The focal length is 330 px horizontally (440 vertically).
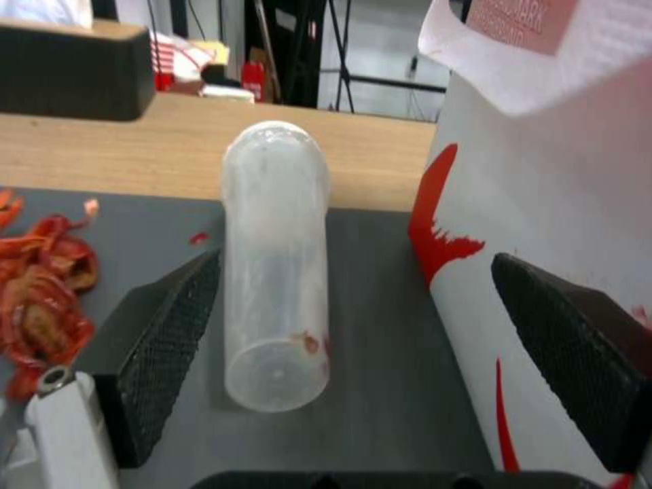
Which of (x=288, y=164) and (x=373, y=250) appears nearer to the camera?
(x=288, y=164)

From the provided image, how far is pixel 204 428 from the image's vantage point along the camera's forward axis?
0.187 m

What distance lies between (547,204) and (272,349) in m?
0.148

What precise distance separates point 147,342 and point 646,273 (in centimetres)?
15.6

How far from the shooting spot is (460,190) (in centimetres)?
23.3

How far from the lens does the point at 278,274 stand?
0.194 metres

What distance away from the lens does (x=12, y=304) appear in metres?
0.192

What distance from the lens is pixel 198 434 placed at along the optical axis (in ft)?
0.606

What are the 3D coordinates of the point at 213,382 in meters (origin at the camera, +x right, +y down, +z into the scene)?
(-0.072, 0.066, 0.207)

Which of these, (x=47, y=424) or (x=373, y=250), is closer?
(x=47, y=424)

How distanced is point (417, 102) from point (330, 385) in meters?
2.677

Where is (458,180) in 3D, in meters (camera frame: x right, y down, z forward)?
(0.095, -0.034, 0.236)

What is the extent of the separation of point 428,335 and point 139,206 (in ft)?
0.919

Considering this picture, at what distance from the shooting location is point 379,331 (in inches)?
9.84

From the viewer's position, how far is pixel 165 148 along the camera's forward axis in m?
0.400

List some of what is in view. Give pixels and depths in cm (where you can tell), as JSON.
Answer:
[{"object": "dark grey mat", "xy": [380, 326], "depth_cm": 25.3}, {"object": "clear plastic cup", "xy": [276, 265]}]

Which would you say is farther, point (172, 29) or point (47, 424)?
point (172, 29)

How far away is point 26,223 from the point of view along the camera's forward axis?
27.9cm
